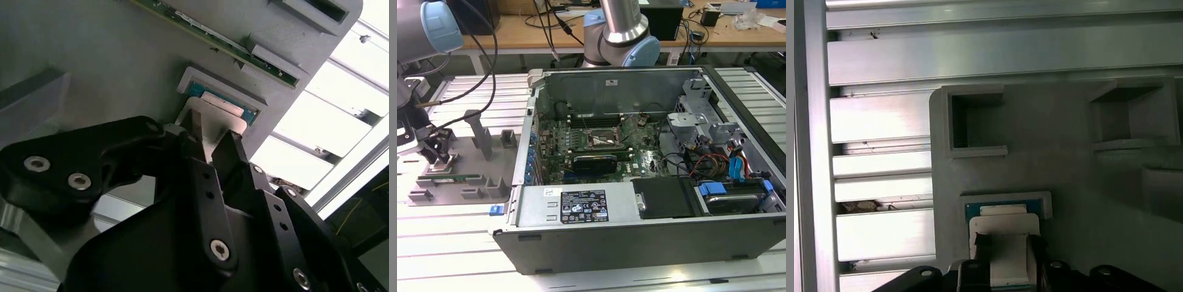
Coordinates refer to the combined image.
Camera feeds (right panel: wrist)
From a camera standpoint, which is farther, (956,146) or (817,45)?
(817,45)

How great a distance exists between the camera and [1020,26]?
0.191 metres

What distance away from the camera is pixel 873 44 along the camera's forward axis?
0.188 meters

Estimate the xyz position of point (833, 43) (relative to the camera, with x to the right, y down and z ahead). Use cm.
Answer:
(-10.8, -7.1, 18.7)

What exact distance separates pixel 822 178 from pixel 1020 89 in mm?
147

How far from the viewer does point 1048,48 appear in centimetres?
18.9

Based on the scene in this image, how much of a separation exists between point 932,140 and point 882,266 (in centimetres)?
9.3

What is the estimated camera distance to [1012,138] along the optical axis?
0.180 m

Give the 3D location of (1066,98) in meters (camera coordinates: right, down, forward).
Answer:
(0.053, -0.032, 0.181)

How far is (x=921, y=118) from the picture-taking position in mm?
186

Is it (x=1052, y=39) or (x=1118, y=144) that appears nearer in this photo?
(x=1118, y=144)

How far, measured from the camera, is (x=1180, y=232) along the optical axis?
0.592 feet

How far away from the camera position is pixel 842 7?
19.0cm

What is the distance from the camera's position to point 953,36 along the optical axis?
0.619ft

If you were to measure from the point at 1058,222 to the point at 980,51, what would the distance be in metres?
0.129

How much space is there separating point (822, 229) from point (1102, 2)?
252 millimetres

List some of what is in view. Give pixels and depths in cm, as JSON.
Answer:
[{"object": "cpu", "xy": [1005, 234], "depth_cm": 16.4}]
